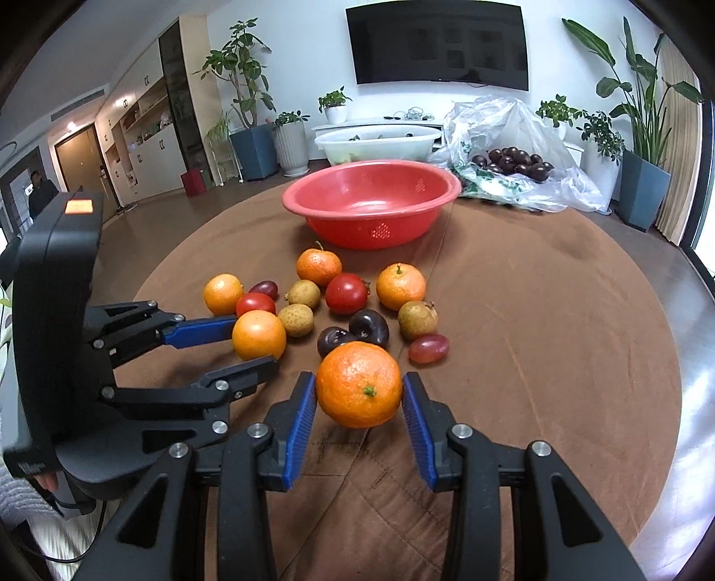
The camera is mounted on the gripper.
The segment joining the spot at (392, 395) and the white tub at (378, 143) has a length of 37 cm.
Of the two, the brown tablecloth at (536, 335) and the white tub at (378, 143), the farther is the white tub.
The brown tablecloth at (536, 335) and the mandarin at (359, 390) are 15 cm apart.
